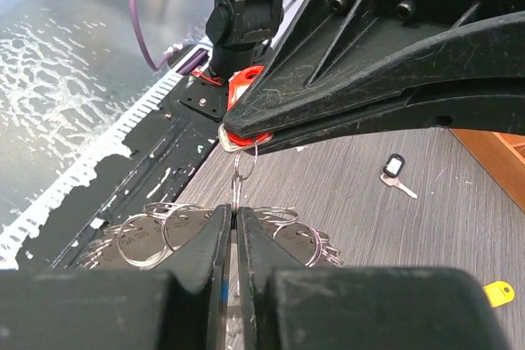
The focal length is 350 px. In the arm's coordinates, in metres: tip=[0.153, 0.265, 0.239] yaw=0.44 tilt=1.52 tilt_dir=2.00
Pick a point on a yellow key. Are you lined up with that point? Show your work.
Yellow key: at (499, 292)
Where the gripper would land if lowered vertically: (192, 334)
Gap right in the image ≈ 0.333 m
Gap up in the image ≈ 0.050 m
Image right, in the arm's axes = (cos(yaw), sin(yaw)) = (cos(0.44), sin(0.44)) = (0.905, 0.426)
Image up, in the arm's axes = (-sin(yaw), cos(yaw)) = (-0.426, 0.905)
Move = gap right × image right + gap up × image up = 0.333 × (0.905, 0.426) + 0.050 × (-0.426, 0.905) = (0.280, 0.187) m
Target = tip + move = (0.153, 0.265) + (0.280, 0.187) = (0.433, 0.452) m
Distance to move = √(0.280² + 0.187²) = 0.337 m
Lined up (within 0.02 m)? 0.337 ≥ 0.02, so no
